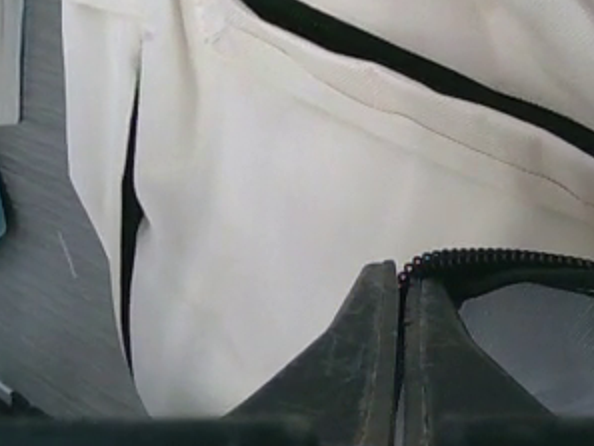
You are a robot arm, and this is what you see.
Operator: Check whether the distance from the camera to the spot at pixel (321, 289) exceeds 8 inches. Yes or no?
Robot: yes
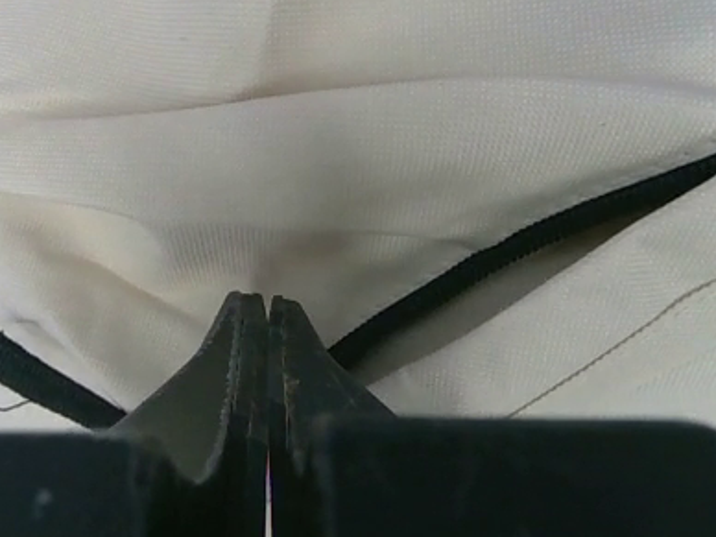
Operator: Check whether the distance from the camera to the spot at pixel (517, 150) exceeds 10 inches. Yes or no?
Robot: no
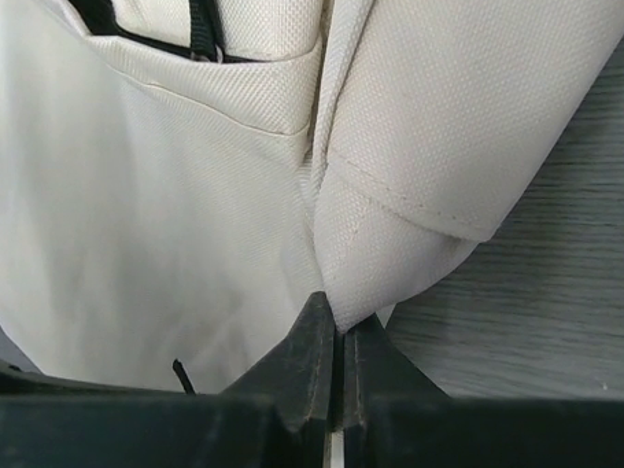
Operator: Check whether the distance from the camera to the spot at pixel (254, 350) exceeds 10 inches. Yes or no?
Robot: no
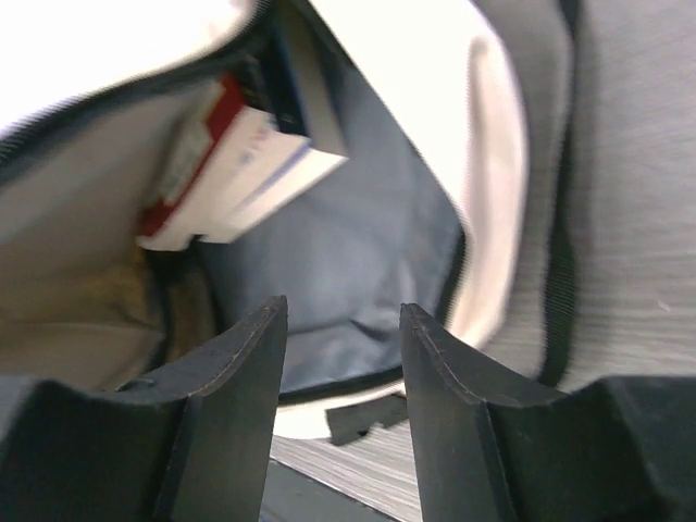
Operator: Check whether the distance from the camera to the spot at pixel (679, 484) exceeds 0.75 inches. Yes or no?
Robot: yes
